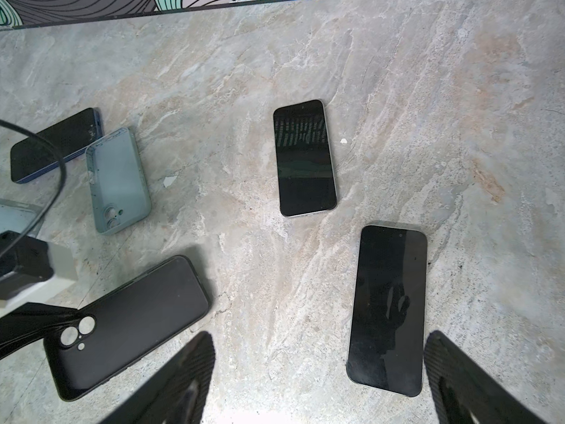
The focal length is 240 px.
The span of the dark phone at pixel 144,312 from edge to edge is 3.0 in.
